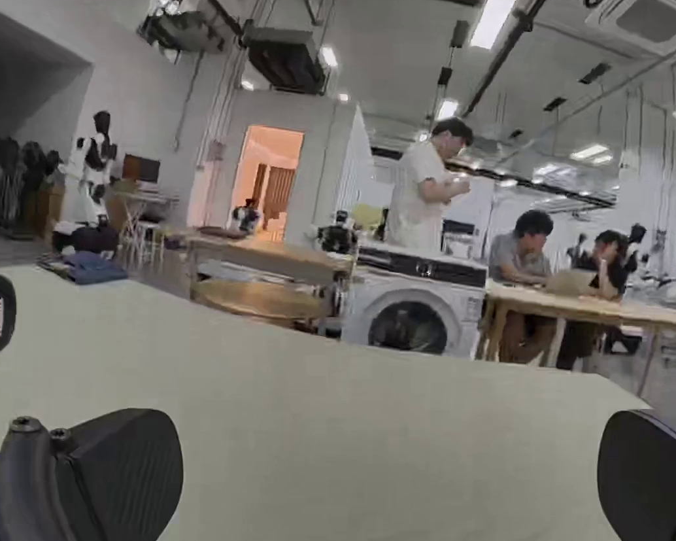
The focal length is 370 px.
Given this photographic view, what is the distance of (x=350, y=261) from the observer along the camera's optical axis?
1.845m

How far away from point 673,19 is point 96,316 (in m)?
4.296

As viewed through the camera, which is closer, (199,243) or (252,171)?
(199,243)

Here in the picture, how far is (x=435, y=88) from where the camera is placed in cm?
871.8

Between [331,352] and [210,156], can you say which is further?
[210,156]

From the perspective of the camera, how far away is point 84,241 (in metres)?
3.228

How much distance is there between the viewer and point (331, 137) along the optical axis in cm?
644.5

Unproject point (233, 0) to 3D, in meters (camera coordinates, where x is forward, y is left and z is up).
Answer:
(3.842, 1.468, 3.381)

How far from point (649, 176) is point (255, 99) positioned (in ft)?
24.836

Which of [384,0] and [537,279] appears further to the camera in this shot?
[384,0]

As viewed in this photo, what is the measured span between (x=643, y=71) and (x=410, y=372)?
6.487 meters

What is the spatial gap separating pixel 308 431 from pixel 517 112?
33.634ft

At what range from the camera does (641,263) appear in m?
3.338

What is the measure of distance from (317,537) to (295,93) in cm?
708.1

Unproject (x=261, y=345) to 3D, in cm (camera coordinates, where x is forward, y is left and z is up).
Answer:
(97.7, 20.5, -20.1)

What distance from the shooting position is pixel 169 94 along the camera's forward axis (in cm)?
562.8

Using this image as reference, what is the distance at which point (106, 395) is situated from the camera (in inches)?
21.07

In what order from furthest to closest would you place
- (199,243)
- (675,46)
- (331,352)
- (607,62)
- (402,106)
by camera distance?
(402,106)
(607,62)
(675,46)
(199,243)
(331,352)

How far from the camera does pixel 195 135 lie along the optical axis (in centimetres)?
593.0

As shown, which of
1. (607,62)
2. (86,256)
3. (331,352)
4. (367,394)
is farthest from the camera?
(607,62)

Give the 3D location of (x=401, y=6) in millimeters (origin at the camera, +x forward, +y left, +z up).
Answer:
(5981, -1120, 5151)

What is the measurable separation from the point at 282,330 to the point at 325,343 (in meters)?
0.147

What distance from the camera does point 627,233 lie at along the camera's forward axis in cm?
529.3
